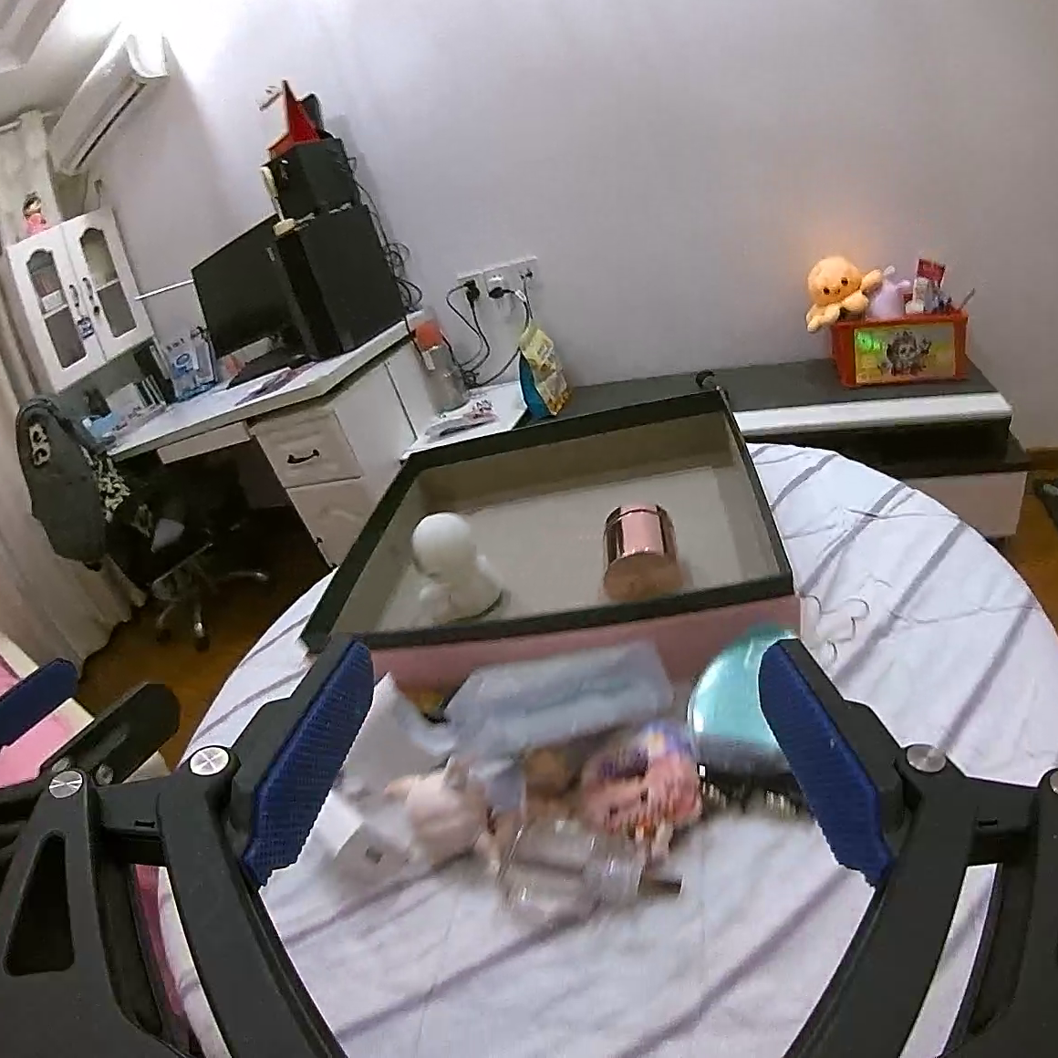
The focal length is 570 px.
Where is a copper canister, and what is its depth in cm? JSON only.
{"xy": [642, 565], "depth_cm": 30.8}
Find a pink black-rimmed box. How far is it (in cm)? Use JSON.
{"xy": [535, 492], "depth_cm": 48.7}
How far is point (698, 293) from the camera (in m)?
1.352
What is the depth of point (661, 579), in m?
0.308
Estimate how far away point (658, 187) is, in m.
1.230
